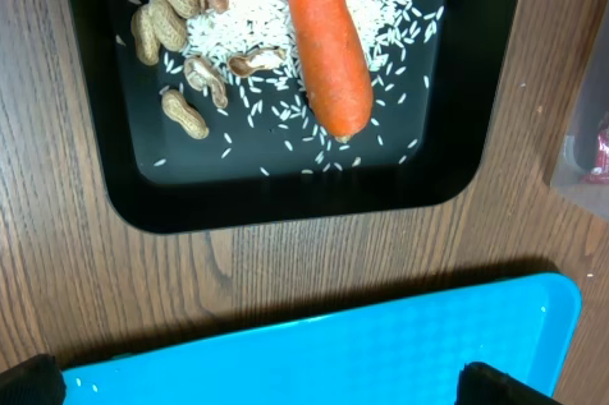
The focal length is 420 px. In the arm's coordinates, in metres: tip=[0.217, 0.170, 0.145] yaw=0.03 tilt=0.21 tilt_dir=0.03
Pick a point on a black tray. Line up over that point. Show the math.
Black tray: at (204, 196)
Spot straight below the gripper: (202, 174)
Gap right in the picture ≈ 0.000 m
Gap up in the picture ≈ -0.010 m
Picture right, in the arm's axes = (cos(yaw), sin(yaw)) = (cos(0.03), sin(0.03)) = (1.000, 0.030)
Picture up, in the arm's axes = (-sin(yaw), cos(yaw)) = (-0.030, 1.000)
Move = gap right · picture right + gap up · picture up = 0.000 · (1.000, 0.030) + (-0.010) · (-0.030, 1.000) = (0.000, -0.010) m
Goal = tip + move = (0.217, 0.170) + (0.000, -0.010) = (0.217, 0.160) m
Distance to move = √(0.000² + (-0.010)²) = 0.010 m
Lined up already (within 0.02 m)? 0.010 < 0.02, so yes
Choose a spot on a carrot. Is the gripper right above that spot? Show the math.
Carrot: at (332, 55)
Spot straight below the gripper: (202, 174)
Gap right in the picture ≈ 0.059 m
Gap up in the picture ≈ 0.062 m
Picture right, in the arm's axes = (cos(yaw), sin(yaw)) = (cos(0.03), sin(0.03)) = (1.000, 0.030)
Picture up, in the arm's axes = (-sin(yaw), cos(yaw)) = (-0.030, 1.000)
Move = gap right · picture right + gap up · picture up = 0.059 · (1.000, 0.030) + 0.062 · (-0.030, 1.000) = (0.057, 0.064) m
Goal = tip + move = (0.217, 0.170) + (0.057, 0.064) = (0.274, 0.234) m
Distance to move = √(0.057² + 0.064²) = 0.086 m
Lined up (within 0.02 m)? 0.086 ≥ 0.02, so no
